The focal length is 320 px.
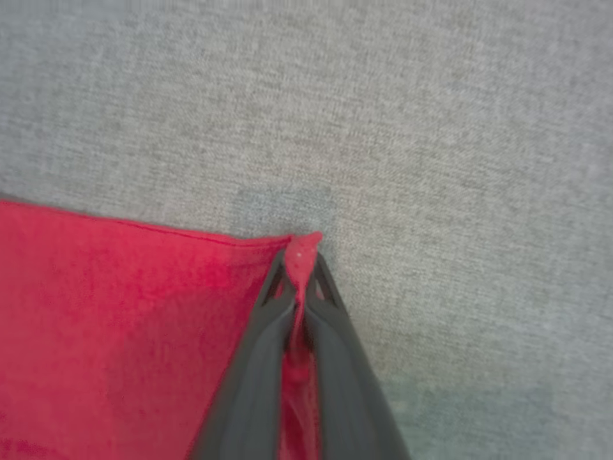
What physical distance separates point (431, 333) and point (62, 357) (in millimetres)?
119

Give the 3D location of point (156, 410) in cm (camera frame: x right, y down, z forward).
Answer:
(-4.9, 5.9, 9.7)

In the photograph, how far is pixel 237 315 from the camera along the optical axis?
97 millimetres

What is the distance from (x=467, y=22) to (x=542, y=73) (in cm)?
2.9

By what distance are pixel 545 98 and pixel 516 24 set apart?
26 millimetres

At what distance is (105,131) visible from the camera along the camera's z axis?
0.314ft

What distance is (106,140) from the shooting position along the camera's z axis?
9.6cm

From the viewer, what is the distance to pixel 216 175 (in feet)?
0.32

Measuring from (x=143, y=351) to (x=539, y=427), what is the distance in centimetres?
13.2

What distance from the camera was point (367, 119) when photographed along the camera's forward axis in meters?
0.10

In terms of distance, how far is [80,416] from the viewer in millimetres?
97

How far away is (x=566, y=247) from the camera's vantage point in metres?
0.10

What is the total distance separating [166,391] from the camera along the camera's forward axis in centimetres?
9.7

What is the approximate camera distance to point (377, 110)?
10.0 centimetres

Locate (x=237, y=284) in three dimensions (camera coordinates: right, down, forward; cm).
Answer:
(-2.1, 1.7, 9.7)

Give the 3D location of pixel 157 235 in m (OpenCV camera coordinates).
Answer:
(-0.047, 0.002, 0.095)

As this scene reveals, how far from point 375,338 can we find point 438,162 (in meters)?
0.06

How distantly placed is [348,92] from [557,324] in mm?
100
